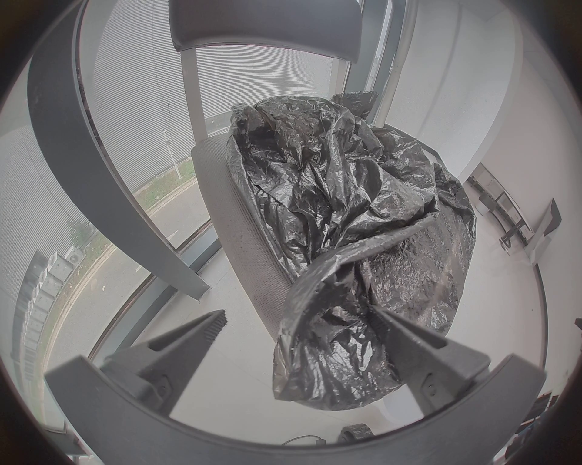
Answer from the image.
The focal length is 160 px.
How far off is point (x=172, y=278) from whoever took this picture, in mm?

321 mm

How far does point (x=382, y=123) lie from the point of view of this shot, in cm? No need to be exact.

194 cm

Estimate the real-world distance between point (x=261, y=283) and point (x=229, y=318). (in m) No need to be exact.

0.47 m

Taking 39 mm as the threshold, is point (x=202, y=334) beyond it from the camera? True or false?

true

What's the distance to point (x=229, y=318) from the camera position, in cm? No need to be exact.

46 cm

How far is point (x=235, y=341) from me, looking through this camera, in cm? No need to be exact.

42 cm

